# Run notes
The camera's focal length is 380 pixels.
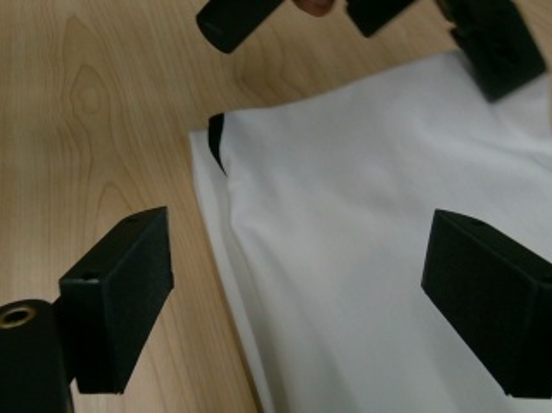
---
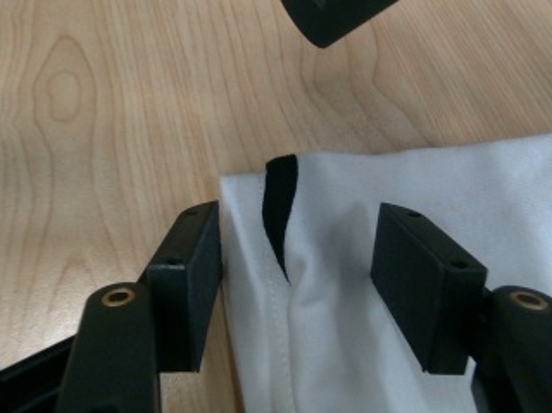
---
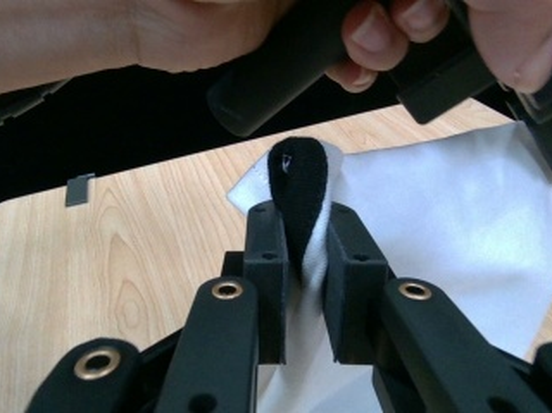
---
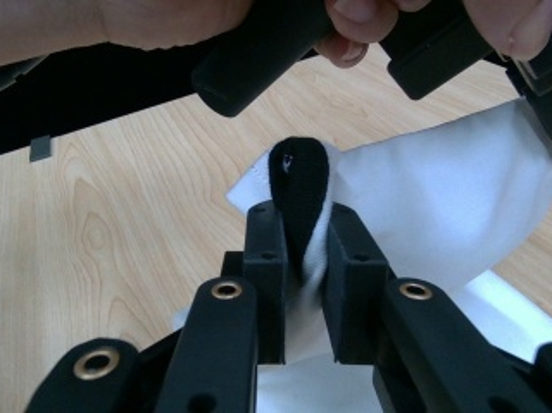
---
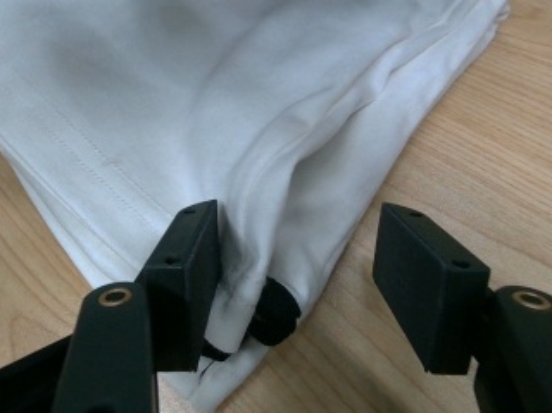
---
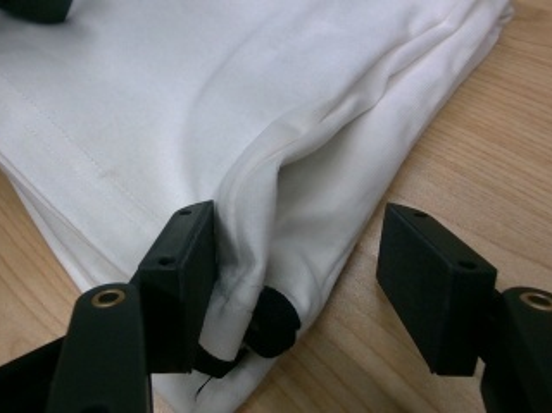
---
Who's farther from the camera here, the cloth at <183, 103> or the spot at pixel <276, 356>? cloth at <183, 103>
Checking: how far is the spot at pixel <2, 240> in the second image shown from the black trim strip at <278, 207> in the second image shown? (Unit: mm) 84
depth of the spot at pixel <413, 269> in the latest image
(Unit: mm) 80
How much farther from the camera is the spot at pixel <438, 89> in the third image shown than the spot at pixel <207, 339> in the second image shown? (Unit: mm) 23
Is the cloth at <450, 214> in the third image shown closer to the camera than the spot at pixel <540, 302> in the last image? No
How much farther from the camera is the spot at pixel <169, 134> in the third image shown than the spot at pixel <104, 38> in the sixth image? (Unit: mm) 862
